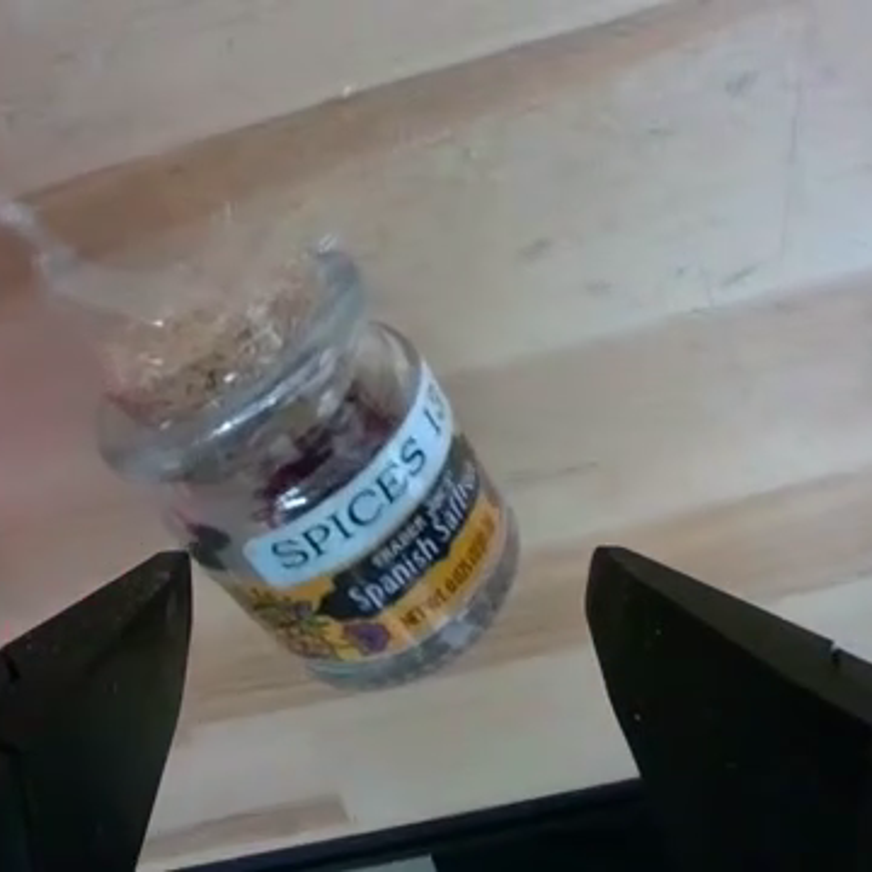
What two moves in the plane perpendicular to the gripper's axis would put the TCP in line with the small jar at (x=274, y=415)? Move 0.6 inches left and 1.0 inches up to align with the small jar at (x=274, y=415).
